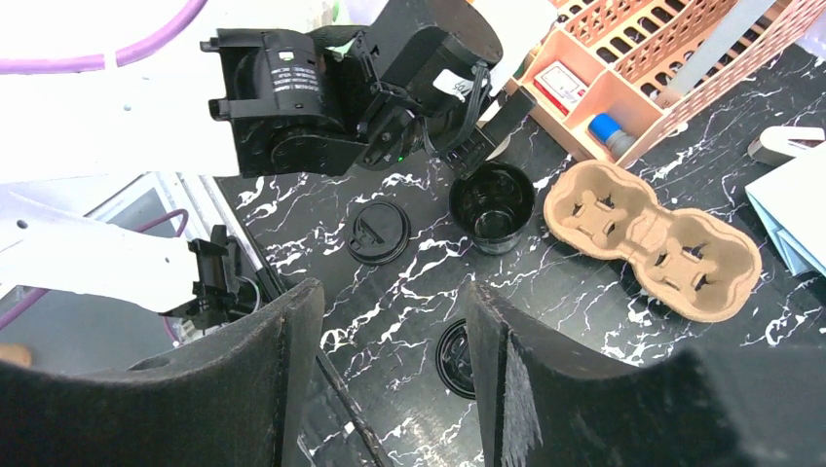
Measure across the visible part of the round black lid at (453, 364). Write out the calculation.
Physical size ≈ 7.6 cm
Endpoints: (449, 326), (457, 394)
Size in pixels = √((457 - 449)² + (394 - 326)²) = 68 px
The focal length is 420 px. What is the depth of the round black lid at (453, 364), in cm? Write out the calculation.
Distance from the camera = focal length · physical size / size in pixels = 420 · 7.6 / 68 = 46.9 cm
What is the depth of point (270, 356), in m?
0.095
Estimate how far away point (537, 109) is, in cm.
54.0
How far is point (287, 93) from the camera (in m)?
0.230
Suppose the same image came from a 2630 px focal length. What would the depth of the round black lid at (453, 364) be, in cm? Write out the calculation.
Distance from the camera = focal length · physical size / size in pixels = 2630 · 7.6 / 68 = 293.9 cm
